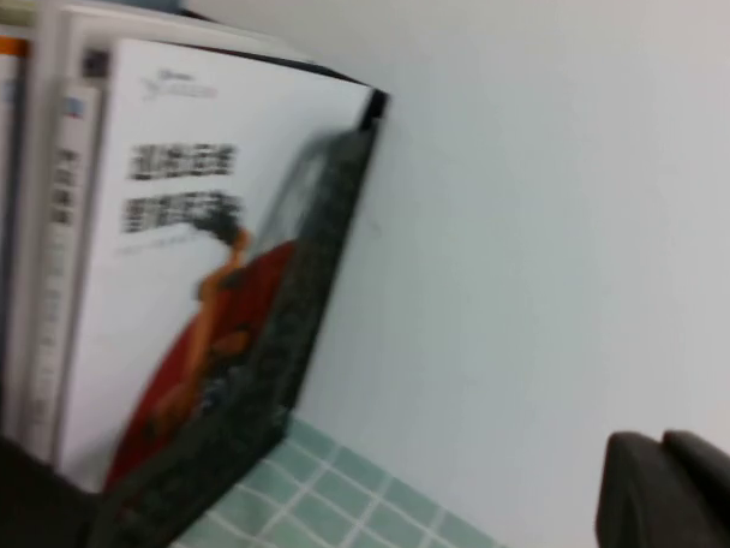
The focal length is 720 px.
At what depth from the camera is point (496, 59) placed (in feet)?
1.532

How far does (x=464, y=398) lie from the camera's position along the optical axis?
1.783 ft

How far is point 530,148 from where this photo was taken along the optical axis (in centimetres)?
47.4

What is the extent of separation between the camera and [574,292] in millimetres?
488

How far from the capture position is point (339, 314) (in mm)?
568

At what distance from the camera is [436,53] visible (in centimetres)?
48.0

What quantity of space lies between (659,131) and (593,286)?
10.6 cm

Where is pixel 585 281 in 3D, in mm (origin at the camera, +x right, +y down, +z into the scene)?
(146, 5, 483)

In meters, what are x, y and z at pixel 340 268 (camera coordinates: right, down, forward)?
(-0.019, -0.004, 0.552)

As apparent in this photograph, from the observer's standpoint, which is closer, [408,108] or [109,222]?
[109,222]

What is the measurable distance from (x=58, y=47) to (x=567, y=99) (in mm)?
295

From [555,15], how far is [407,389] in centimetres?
28.5

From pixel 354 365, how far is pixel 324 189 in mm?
171

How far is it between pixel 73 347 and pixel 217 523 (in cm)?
20.5

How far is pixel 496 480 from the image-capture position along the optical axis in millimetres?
552

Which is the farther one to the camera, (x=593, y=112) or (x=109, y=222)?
(x=593, y=112)

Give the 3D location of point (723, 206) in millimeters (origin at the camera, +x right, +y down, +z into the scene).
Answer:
(214, -41, 439)

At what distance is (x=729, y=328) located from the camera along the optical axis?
457 mm

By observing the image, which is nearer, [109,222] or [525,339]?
[109,222]

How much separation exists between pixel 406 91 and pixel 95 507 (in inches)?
12.60

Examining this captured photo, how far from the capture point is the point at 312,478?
0.572 meters
